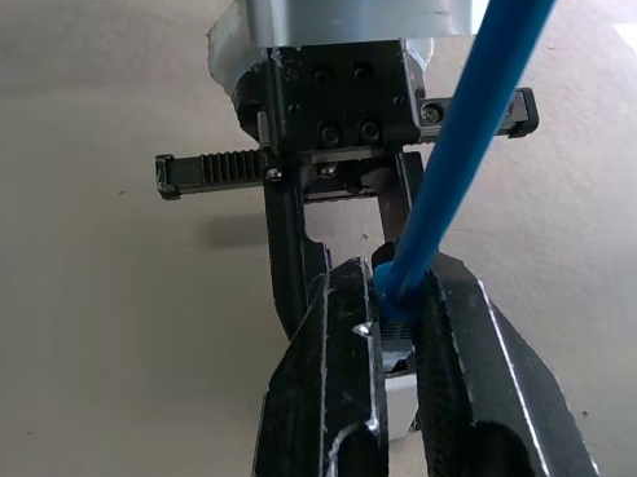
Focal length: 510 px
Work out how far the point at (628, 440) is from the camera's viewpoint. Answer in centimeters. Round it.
The point at (628, 440) sits about 14 cm away.
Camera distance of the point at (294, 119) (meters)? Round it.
Maybe 0.11 m.
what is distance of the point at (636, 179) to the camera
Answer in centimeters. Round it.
19 cm, roughly.
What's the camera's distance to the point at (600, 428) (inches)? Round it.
Depth: 6 in.
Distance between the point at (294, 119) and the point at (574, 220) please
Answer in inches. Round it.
Roughly 5 in in a straight line.
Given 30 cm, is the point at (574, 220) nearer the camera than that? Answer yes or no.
Yes.
